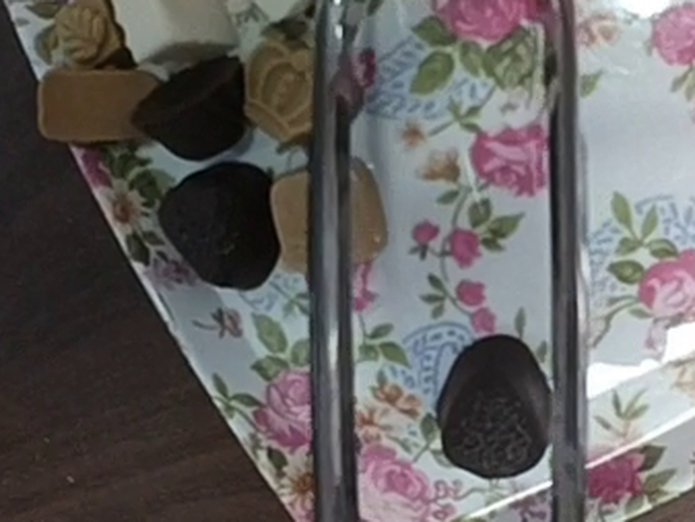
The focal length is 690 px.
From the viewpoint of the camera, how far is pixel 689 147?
5.65 inches

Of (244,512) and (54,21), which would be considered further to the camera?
(244,512)

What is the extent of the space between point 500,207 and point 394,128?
0.104 feet

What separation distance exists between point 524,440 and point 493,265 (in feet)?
0.140

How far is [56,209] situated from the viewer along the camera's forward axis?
0.702 feet

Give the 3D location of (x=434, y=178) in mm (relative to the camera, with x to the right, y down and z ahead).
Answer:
(21, -20, 165)

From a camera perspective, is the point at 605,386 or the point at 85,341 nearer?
the point at 605,386

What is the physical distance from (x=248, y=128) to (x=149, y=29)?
0.122 ft

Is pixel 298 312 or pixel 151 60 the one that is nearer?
pixel 151 60

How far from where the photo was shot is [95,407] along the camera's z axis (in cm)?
22.6

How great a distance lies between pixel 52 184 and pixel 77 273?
0.097 ft

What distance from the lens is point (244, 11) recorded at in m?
0.172

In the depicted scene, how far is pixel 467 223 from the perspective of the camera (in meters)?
0.165

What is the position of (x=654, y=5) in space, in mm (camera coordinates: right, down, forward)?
(69, -58, 139)

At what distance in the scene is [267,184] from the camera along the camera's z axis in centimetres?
17.5

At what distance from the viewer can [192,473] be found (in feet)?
0.714

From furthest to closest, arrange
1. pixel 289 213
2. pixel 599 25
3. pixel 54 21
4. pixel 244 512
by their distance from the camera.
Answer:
pixel 244 512
pixel 54 21
pixel 289 213
pixel 599 25

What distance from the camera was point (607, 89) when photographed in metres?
0.147

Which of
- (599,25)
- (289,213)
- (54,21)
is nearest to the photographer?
(599,25)

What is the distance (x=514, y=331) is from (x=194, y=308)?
85 millimetres

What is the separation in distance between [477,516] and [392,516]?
0.080 ft

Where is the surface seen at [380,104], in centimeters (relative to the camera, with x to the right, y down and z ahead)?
(0.8, -3.8, 16.5)

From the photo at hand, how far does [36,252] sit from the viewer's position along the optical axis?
0.221m
